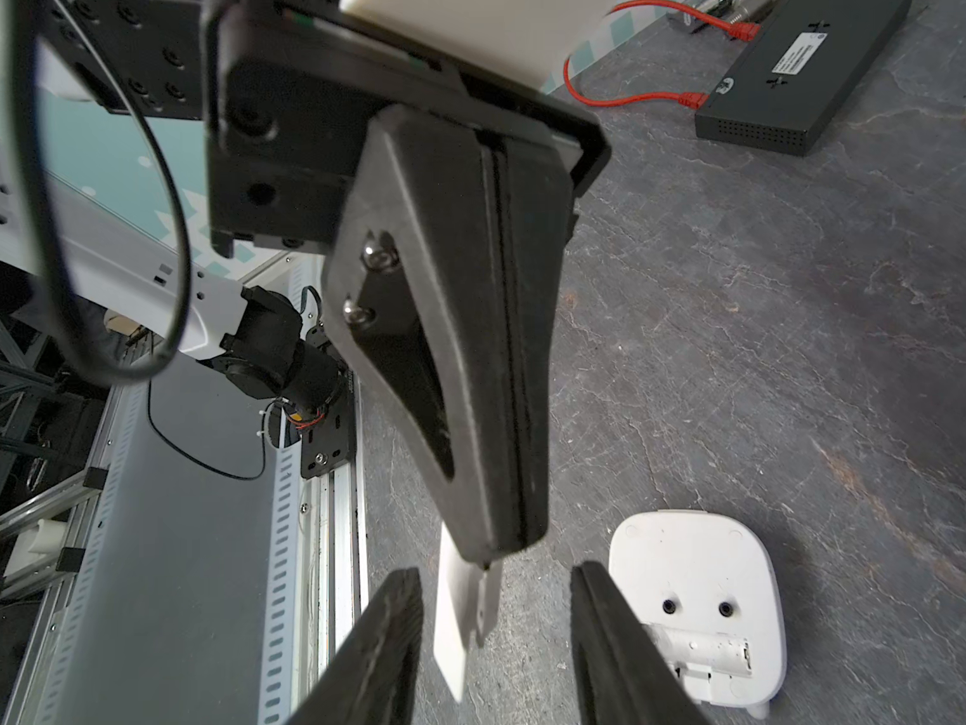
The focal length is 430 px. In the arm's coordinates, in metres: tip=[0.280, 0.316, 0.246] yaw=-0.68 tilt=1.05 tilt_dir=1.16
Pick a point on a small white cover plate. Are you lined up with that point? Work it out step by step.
Small white cover plate: pixel (456, 616)
Going straight down, the gripper lands at: (498, 601)
Error right in the picture ≈ -0.011 m
Error up in the picture ≈ -0.002 m
Picture right, in the arm's axes = (cos(yaw), sin(yaw)) = (cos(-0.68), sin(-0.68)) = (0.778, -0.629)
Picture up, in the arm's axes = (-sin(yaw), cos(yaw)) = (0.629, 0.778)
Move = error right × picture right + error up × picture up = -0.011 × (0.778, -0.629) + (-0.002) × (0.629, 0.778) = (-0.010, 0.005) m
Goal = tip + move = (0.280, 0.316) + (-0.010, 0.005) = (0.270, 0.321) m
Length of the move = √((-0.010)² + 0.005²) = 0.011 m
Lined up (within 0.02 m)? 0.011 < 0.02, so yes
